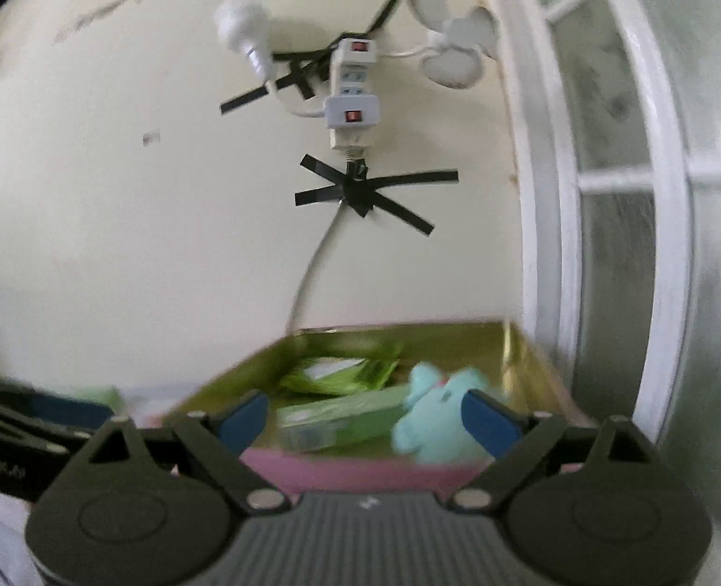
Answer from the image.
Give the depth of the point at (x=497, y=419) relative to the camera.
1) 10.1 centimeters
2) 20.8 centimeters
3) 14.5 centimeters
Answer: 1
If I drew a straight line from the point at (x=179, y=99) to the point at (x=505, y=192), how long would it be?
1) 54.1 centimeters
2) 78.4 centimeters
Answer: 1
Need depth of the point at (x=505, y=192) from the camera.
1) 23.8 centimeters
2) 51.2 centimeters
Answer: 2
Which is at less depth: the point at (x=296, y=442) or the point at (x=293, y=300)?
1) the point at (x=296, y=442)
2) the point at (x=293, y=300)
Answer: 1
What distance is the point at (x=89, y=327) from the camera at?
1) 68.7 centimeters
2) 99.3 centimeters
3) 47.5 centimeters
4) 143.6 centimeters
Answer: 3
How far back from the lens is the point at (x=179, y=99)?
1) 43.8 centimeters
2) 25.6 centimeters
Answer: 1
At what distance from the camera does the point at (x=622, y=178) appear?
1) 33.2 centimeters
2) 138.5 centimeters
3) 16.3 centimeters
4) 67.8 centimeters
Answer: 1
Next, the distance between the point at (x=622, y=178) and the point at (x=497, y=419).
1) 41.2 centimeters
2) 64.5 centimeters
Answer: 1
